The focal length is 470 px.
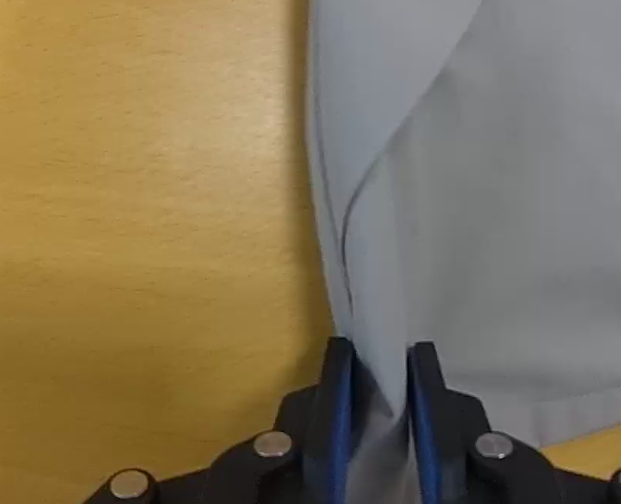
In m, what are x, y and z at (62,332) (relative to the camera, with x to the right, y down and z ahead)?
(-0.066, 0.021, 0.111)

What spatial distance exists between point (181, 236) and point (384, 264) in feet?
0.172

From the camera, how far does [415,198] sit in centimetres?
12.6

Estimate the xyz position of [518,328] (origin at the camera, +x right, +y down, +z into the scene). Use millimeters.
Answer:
(63, 24, 134)

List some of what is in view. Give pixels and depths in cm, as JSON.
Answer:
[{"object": "wooden table", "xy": [50, 56], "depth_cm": 10.8}]

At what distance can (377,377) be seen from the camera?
0.111 meters

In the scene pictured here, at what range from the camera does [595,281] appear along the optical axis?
0.139 meters

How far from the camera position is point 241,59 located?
121mm

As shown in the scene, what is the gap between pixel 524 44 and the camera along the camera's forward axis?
131 mm

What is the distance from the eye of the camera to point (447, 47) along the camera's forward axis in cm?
12.4

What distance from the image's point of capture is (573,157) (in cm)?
13.4

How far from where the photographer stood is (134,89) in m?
0.114

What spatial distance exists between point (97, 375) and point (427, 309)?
0.302ft

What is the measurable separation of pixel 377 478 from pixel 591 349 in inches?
3.54
